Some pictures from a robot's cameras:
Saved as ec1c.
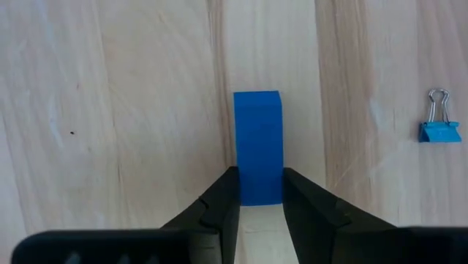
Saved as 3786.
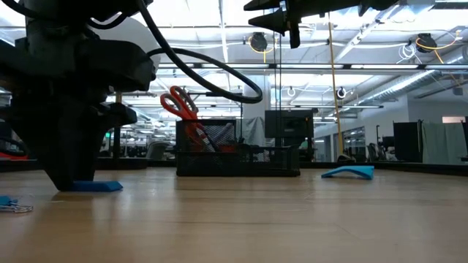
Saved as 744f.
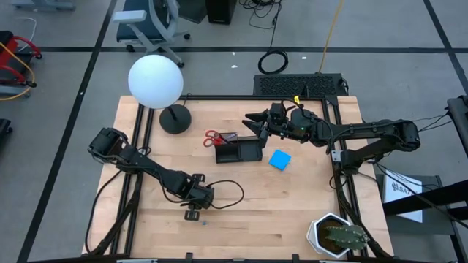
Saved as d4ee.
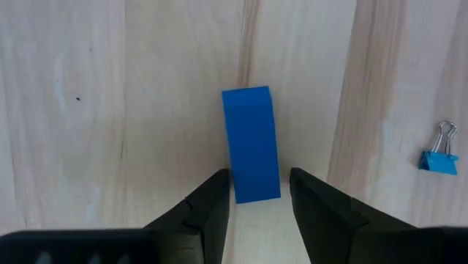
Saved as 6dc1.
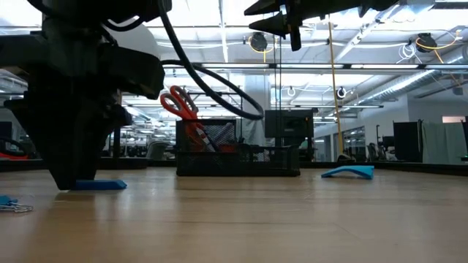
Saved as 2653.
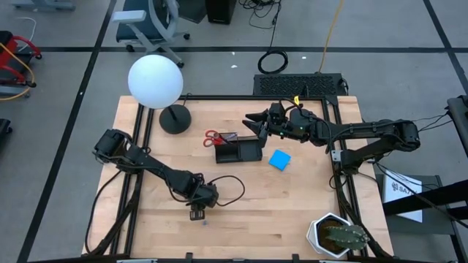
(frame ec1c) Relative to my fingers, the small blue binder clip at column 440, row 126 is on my right.
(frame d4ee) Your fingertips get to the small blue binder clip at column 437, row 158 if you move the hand 8.4 cm to the right, 0.7 cm up and 0.3 cm forward.
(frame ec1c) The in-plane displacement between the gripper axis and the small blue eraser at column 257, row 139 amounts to 0.2 cm to the left and 2.3 cm up.
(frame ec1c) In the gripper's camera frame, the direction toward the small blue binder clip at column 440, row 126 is up.
